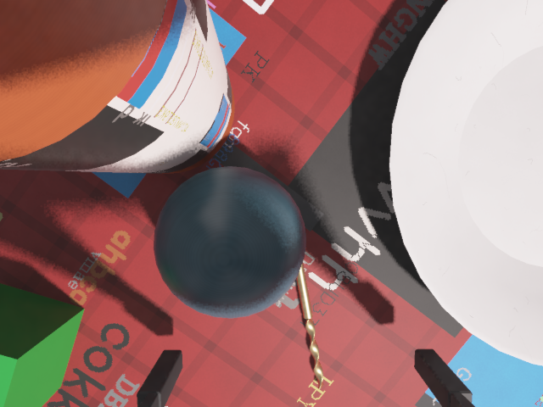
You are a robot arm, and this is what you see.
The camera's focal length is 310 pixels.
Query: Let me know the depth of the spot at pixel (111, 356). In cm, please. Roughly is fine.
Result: 15 cm
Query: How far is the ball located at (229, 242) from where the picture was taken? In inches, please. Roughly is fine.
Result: 4 in
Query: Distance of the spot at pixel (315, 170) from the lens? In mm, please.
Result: 147 mm
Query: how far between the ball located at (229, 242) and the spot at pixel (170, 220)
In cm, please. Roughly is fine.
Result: 2 cm
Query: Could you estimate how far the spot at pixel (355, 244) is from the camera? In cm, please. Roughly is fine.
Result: 15 cm
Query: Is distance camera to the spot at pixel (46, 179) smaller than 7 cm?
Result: No
